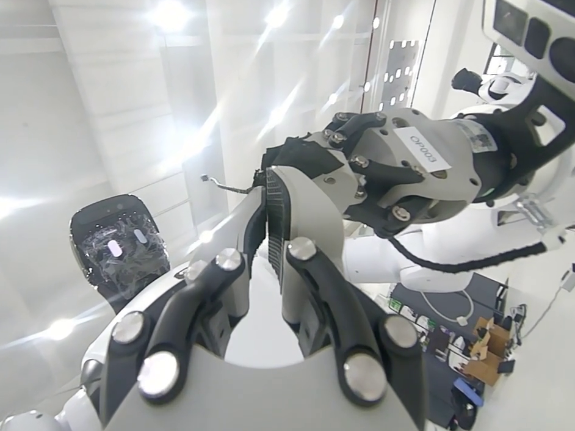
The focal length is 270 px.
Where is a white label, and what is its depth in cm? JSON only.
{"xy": [426, 155], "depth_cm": 16.3}
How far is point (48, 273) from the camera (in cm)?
423.8
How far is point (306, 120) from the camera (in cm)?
660.8
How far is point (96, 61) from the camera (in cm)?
404.1
